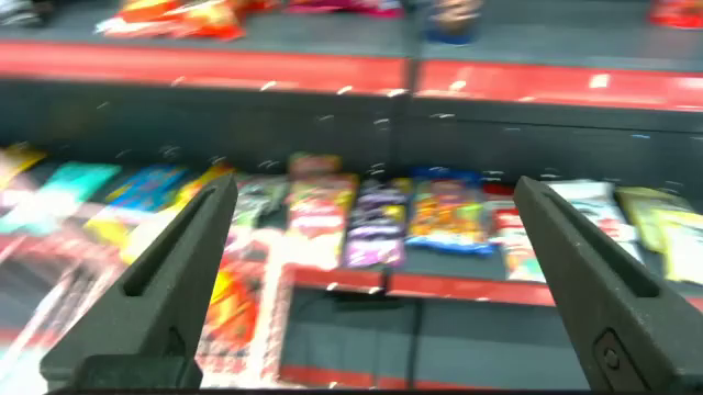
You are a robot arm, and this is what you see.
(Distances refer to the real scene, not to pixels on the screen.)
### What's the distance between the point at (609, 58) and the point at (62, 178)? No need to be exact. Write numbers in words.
Forty-three inches.

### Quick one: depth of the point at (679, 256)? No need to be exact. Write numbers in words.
Twenty-eight inches.

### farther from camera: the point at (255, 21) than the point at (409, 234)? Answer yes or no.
No.

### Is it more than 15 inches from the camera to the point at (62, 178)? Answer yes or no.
Yes.

